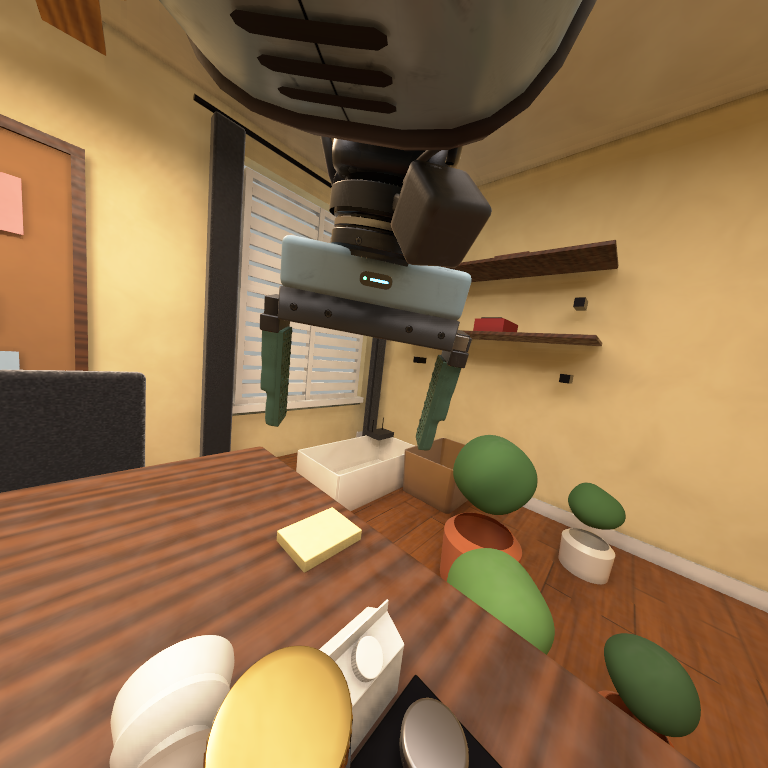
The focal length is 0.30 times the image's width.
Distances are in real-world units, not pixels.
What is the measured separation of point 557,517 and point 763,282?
1.80 meters

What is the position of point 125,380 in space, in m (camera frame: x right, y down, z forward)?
(-0.895, -0.012, 0.934)

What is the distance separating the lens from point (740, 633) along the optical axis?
1.27 m

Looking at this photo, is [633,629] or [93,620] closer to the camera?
[93,620]

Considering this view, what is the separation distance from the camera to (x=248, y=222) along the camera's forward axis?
2.10m

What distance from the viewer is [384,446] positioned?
273.4 cm

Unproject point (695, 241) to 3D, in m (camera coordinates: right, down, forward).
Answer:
(1.824, -0.834, 1.580)

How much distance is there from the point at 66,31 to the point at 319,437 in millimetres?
2884

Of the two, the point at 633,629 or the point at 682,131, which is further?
the point at 682,131

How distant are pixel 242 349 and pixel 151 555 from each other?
6.608ft

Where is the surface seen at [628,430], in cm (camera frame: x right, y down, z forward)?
(161.7, 30.8, 178.6)

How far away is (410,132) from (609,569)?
2.15m

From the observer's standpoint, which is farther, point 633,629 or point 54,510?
point 633,629

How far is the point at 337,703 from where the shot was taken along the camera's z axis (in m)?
0.19

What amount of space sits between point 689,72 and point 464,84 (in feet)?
8.29

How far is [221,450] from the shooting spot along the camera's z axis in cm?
203.8

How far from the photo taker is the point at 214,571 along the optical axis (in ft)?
1.43

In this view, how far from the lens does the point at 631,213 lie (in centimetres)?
176.4

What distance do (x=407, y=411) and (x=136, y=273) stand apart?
2461 millimetres

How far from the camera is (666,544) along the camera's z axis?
167.4cm

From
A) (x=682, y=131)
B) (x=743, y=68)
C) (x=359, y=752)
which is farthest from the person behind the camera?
(x=682, y=131)

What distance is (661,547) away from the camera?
1.69 meters

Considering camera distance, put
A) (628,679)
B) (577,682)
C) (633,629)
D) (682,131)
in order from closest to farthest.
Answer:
1. (577,682)
2. (628,679)
3. (633,629)
4. (682,131)
